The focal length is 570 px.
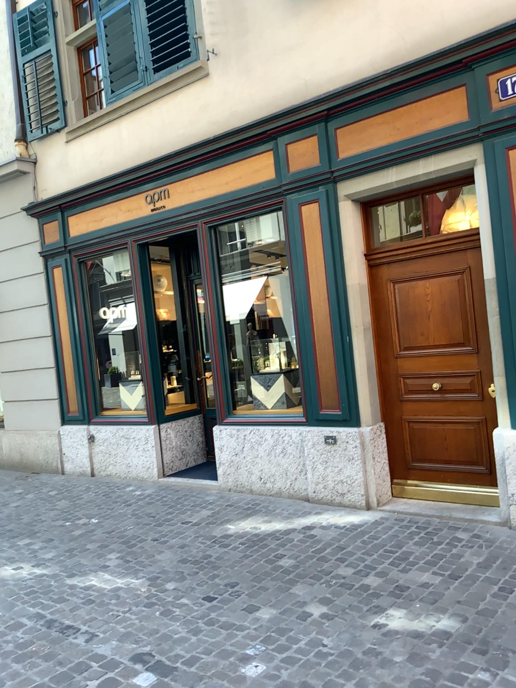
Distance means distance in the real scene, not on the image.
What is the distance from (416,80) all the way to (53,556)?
4577mm

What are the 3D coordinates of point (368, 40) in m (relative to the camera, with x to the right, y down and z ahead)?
(0.87, -2.41, 4.59)

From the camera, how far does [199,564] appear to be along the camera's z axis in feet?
13.2

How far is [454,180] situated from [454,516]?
2597 mm

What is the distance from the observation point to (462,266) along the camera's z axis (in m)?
4.60

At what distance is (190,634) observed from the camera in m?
3.11

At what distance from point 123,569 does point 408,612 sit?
6.58 ft

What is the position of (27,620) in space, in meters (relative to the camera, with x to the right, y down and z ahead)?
(-1.38, 1.66, 3.42)

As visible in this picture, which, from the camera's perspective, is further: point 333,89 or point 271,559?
point 333,89

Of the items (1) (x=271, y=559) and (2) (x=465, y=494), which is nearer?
(1) (x=271, y=559)

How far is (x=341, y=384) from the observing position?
16.4ft

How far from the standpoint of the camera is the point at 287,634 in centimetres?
303

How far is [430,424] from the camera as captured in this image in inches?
192

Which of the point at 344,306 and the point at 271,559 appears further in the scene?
the point at 344,306

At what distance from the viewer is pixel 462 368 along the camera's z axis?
466 cm

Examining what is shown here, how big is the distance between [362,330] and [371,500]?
4.74 feet

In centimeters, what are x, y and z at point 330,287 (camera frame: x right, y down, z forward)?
(62, -47, 497)

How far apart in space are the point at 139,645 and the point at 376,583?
143 cm

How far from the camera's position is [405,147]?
448cm

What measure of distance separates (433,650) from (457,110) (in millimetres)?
3562

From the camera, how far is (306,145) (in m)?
4.96
